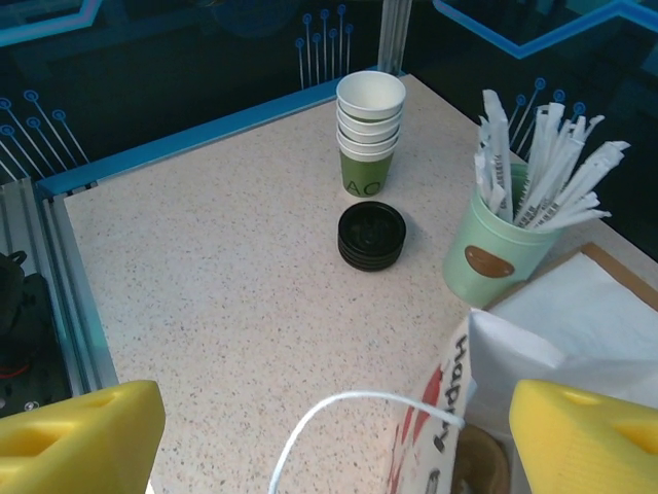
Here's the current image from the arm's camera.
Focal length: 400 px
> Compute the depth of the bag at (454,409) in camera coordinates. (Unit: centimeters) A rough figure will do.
around 21 centimeters
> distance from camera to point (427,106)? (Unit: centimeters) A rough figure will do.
around 79 centimeters
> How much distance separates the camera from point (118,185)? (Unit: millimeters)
around 657 millimeters
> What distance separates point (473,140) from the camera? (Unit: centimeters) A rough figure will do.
around 73 centimeters
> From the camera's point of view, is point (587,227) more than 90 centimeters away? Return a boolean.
false
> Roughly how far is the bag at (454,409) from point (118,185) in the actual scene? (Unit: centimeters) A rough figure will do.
around 64 centimeters
